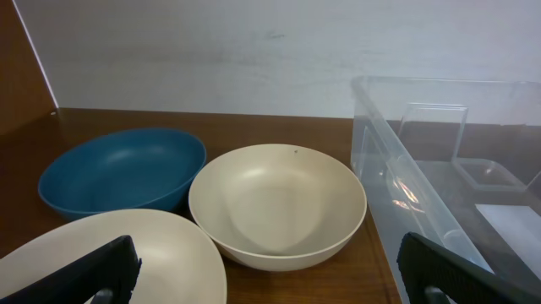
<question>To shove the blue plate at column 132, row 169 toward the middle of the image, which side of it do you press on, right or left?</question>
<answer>Left.</answer>
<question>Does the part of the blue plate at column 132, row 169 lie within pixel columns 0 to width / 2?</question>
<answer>Yes.</answer>
